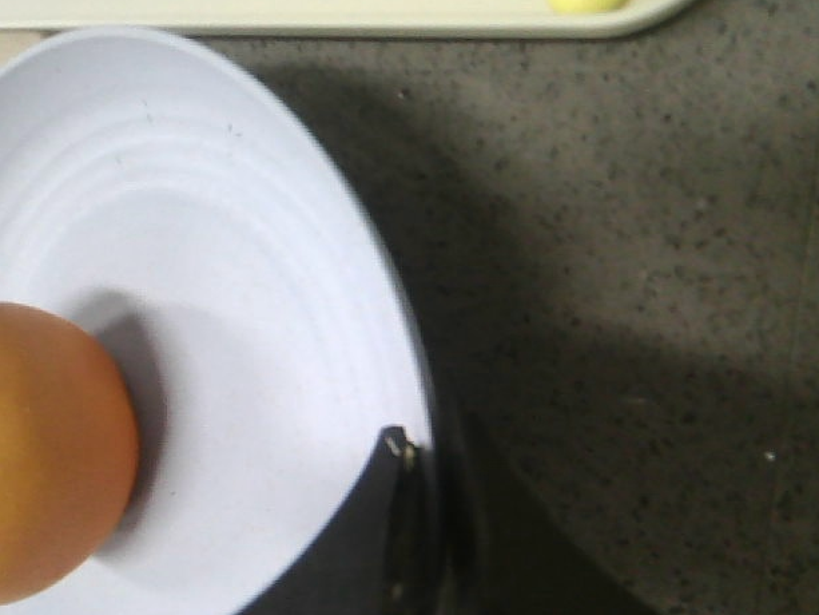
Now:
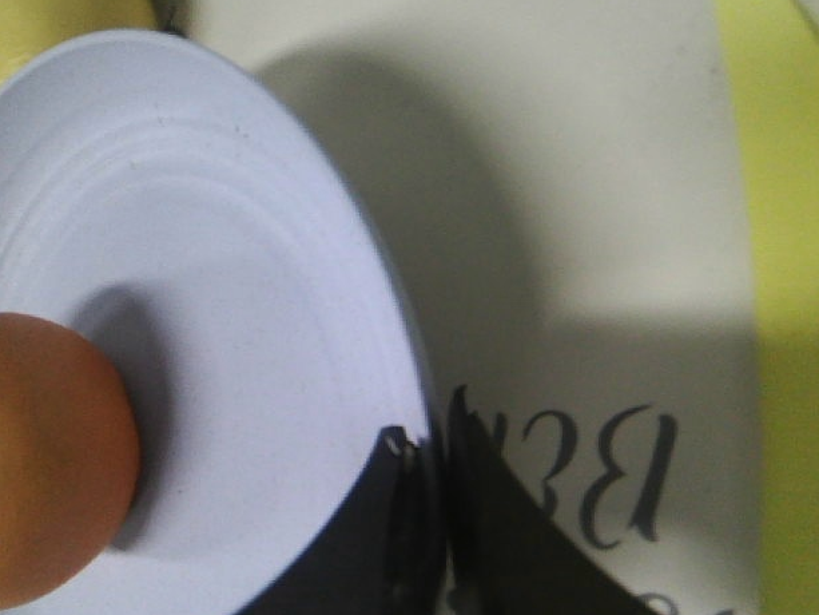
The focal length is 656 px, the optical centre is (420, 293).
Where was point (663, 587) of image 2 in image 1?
out of view
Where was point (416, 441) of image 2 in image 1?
on the gripper
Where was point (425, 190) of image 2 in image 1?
out of view
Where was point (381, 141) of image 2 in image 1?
out of view
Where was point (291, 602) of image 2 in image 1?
on the gripper
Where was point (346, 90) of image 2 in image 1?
out of view
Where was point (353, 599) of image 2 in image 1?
on the gripper
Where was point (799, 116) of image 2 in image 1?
out of view
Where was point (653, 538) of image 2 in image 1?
out of view
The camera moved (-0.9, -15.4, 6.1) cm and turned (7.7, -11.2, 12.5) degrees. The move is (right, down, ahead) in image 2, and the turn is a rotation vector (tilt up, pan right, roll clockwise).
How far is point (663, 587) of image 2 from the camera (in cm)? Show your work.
Same point in image 1: out of view, so can't triangulate
Depth ~ 13.8 cm
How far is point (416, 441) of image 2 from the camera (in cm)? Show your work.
Same point in image 1: it moves with the camera, so can't triangulate
Depth ~ 10.5 cm
